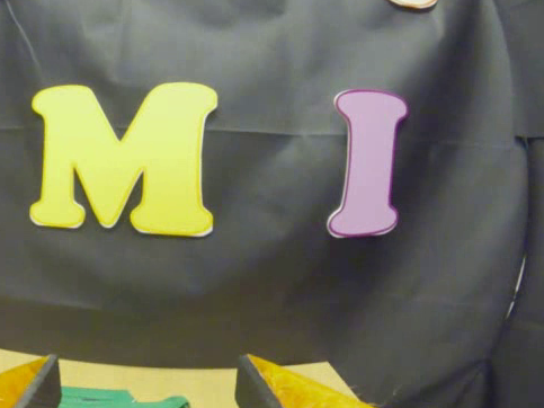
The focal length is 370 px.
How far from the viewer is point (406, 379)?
0.729m

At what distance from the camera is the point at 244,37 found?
2.115 ft

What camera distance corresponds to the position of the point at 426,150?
27.65 inches

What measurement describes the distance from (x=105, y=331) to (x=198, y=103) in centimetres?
53.6

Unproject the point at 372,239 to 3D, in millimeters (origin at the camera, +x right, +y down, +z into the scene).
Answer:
(204, 77, 696)

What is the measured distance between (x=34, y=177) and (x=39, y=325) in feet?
1.142

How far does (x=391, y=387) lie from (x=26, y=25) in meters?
1.234

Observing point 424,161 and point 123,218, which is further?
point 424,161

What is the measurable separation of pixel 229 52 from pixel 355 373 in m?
0.819

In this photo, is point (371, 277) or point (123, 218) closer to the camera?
point (123, 218)

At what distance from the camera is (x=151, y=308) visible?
2.034 ft

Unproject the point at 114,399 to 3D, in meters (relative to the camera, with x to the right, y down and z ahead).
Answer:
(-0.255, 0.413, 0.521)

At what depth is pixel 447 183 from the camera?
0.716m

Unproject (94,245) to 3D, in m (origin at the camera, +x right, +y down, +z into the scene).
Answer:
(-0.319, 0.087, 0.591)

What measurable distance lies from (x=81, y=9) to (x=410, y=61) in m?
0.708

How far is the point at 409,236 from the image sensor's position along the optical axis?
0.712 metres

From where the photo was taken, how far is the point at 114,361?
0.641 metres

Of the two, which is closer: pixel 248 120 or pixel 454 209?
pixel 248 120

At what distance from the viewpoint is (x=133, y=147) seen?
0.600 m

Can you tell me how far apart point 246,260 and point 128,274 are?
21.6cm

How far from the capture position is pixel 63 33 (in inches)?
21.91
